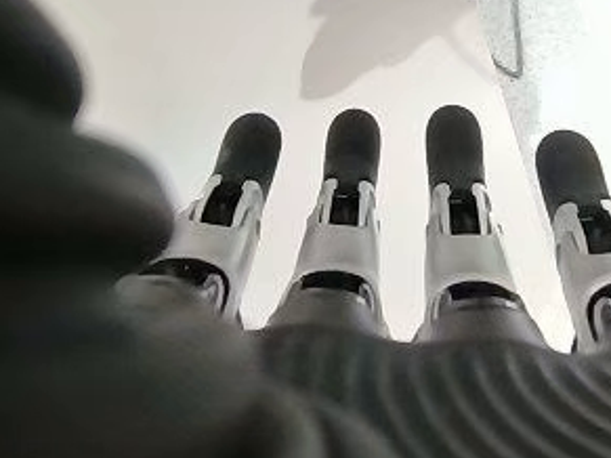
- proximity winner the point at column 551, row 47 vs the point at column 420, row 30: point at column 420, row 30
- depth to the point at column 402, row 209 (cm): 27.7
- closest to lens, the point at column 383, row 393 or the point at column 297, row 22: point at column 383, row 393
- the point at column 202, row 278 distance from lens (cm): 9.4
- measured distance the point at column 420, row 30 to the point at column 452, row 47 (cm): 5.3
- distance the point at column 383, row 393 to the point at column 402, row 209 (cm): 21.3
